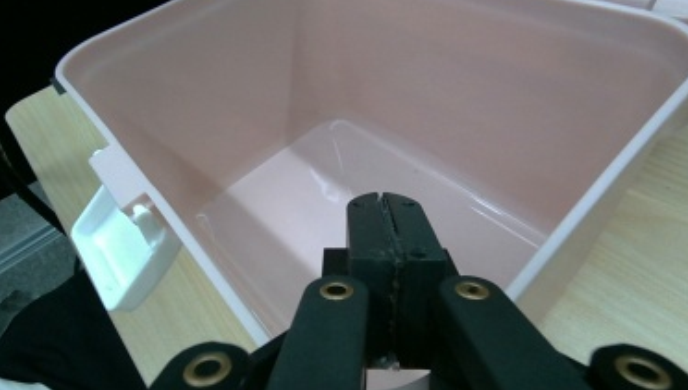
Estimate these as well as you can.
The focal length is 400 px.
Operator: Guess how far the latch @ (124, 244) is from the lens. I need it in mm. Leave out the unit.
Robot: 130
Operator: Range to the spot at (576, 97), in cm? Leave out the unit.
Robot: 17
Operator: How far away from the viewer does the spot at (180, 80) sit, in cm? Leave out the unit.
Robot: 23
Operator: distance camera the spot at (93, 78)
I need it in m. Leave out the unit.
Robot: 0.20
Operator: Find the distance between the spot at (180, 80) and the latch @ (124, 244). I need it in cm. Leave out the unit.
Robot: 13
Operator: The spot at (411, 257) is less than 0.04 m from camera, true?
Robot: nope
